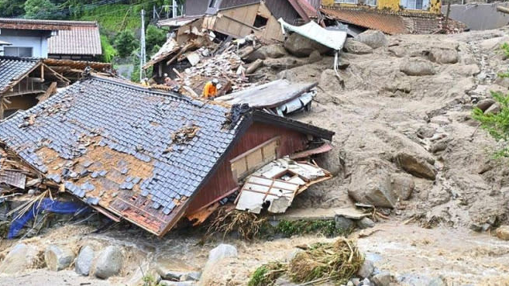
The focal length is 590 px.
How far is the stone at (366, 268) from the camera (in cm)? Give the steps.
Endpoints: (371, 260), (360, 278)
Real span ≈ 32.2 cm
Apparent span = √((371 − 360)² + (278 − 260)²) = 21 px
Depth = focal length × real span ÷ apparent span = 590 × 32.2 ÷ 21 = 904.7 cm
